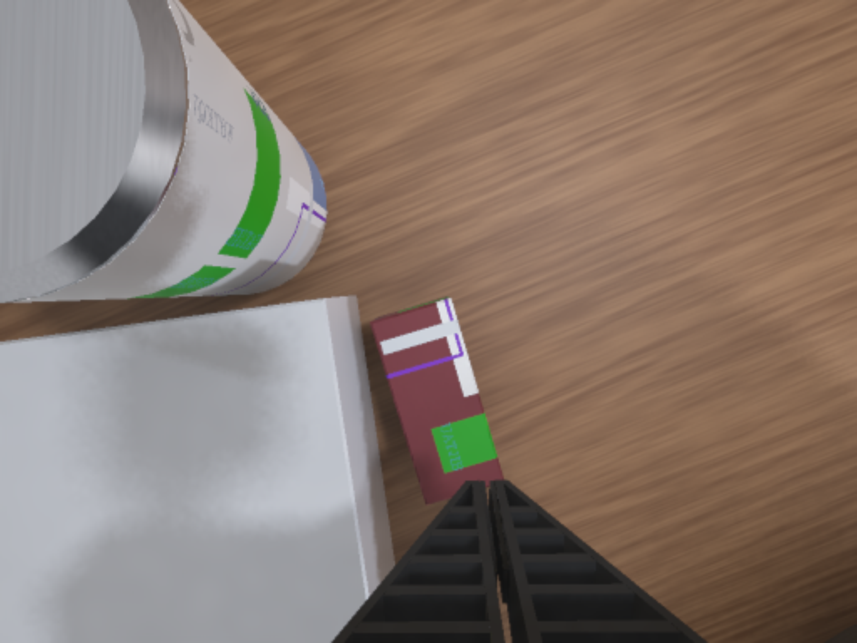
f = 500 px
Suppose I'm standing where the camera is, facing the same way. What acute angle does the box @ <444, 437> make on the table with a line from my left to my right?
73°
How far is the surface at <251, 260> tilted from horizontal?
90°
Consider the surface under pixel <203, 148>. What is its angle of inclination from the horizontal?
90°
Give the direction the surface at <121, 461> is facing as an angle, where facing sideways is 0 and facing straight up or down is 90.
90°
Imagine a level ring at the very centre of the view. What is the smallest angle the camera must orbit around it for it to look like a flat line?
86°
